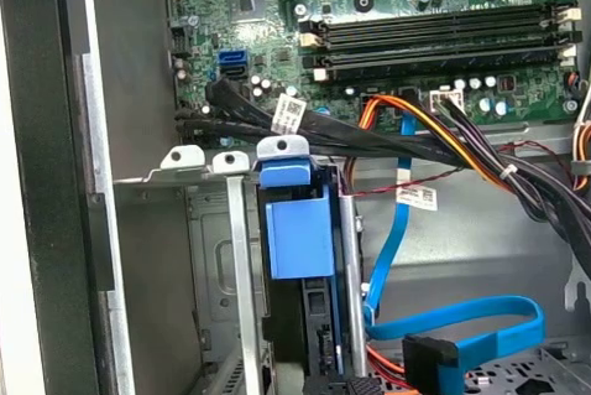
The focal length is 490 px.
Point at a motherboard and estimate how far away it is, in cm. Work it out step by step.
Location: (330, 6)
Endpoints: (170, 15), (578, 15)
Span in the image = 578 - 170 = 408 px
True span ≈ 24.1 cm
Distance = focal length × true span / span in the image = 490 × 24.1 / 408 = 28.9 cm
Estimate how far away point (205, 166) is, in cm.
16.6
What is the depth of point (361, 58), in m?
0.291
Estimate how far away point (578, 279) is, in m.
0.260
